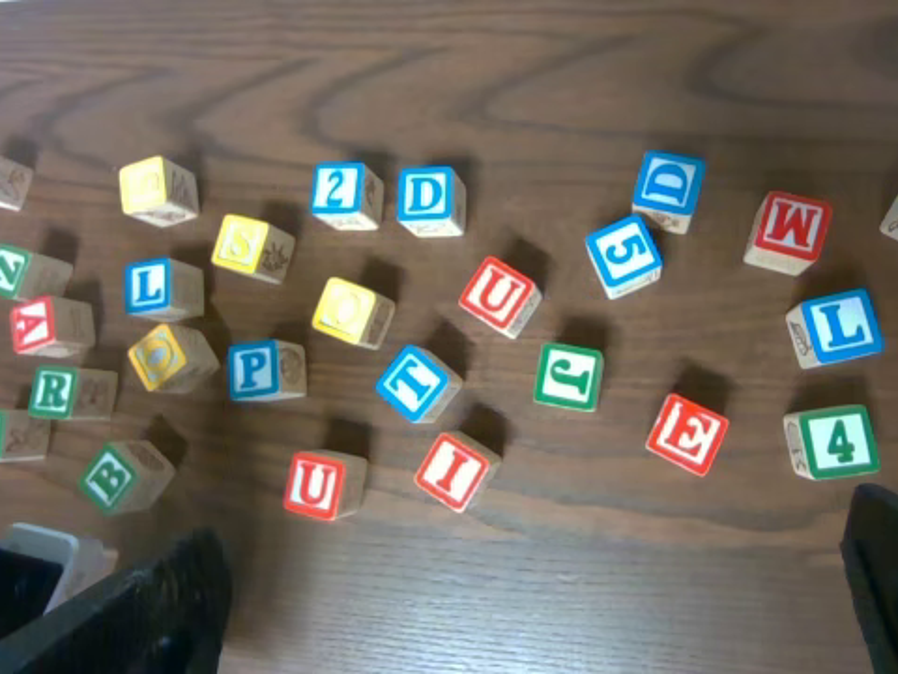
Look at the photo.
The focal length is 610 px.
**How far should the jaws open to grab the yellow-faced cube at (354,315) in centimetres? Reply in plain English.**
The yellow-faced cube at (354,315) is roughly 3.8 centimetres across.

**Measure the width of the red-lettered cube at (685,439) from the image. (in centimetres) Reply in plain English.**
A gripper closing on the red-lettered cube at (685,439) needs an opening of about 3.0 centimetres.

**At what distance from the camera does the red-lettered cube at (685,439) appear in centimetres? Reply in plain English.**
In camera coordinates, the red-lettered cube at (685,439) has a depth of 28.6 centimetres.

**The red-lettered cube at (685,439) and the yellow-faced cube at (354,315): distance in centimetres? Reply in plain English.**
The red-lettered cube at (685,439) and the yellow-faced cube at (354,315) sit about 18.1 centimetres from each other.

